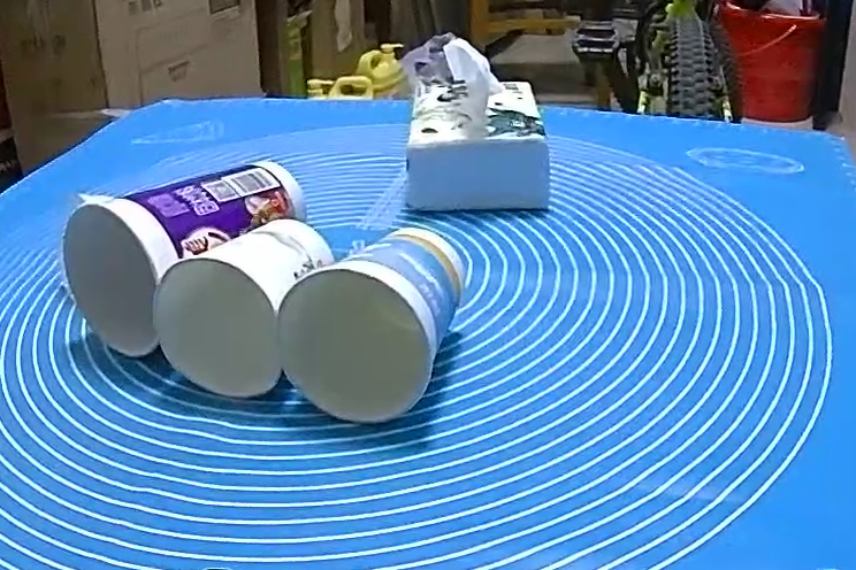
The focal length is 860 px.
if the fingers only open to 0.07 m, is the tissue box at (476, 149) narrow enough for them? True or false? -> False
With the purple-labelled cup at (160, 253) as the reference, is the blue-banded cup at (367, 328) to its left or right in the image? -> right
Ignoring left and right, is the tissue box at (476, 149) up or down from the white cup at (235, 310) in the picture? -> up
